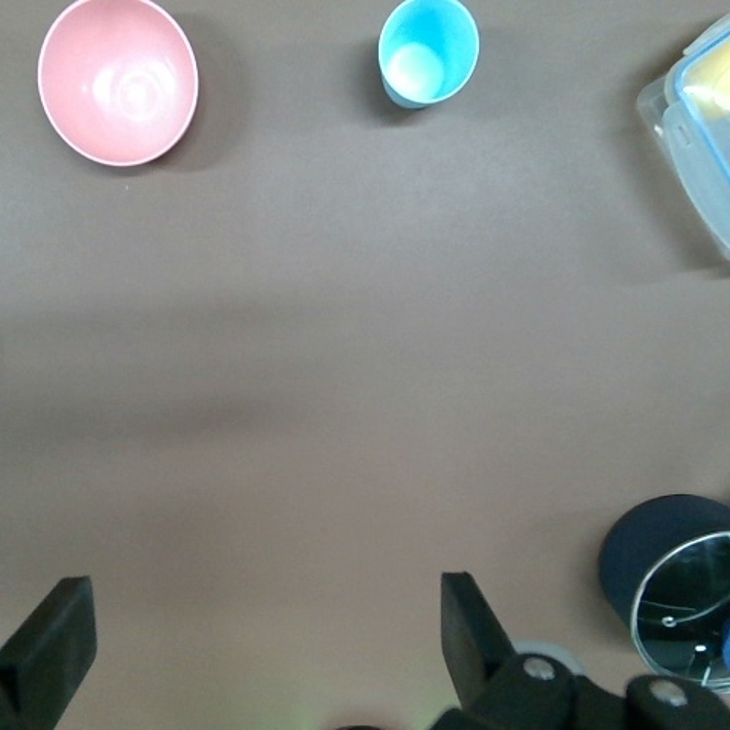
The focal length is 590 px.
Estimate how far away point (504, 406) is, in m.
0.58
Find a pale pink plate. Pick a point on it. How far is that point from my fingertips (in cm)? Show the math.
Where the fingertips would meet: at (270, 581), depth ≈ 16.4 cm
Pale pink plate: at (117, 67), depth ≈ 52.1 cm
Ahead = object depth - fingertip depth = 52.1 - 16.4 = 35.7 cm
Right of the fingertips ≈ -16.0 cm
Down from the fingertips ≈ -32.7 cm
Straight-line distance = √(ahead² + right² + down²) = √(35.7² + (-16.0)² + (-32.7)²) = 51.0 cm
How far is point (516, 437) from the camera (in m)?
0.59
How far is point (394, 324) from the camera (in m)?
0.57
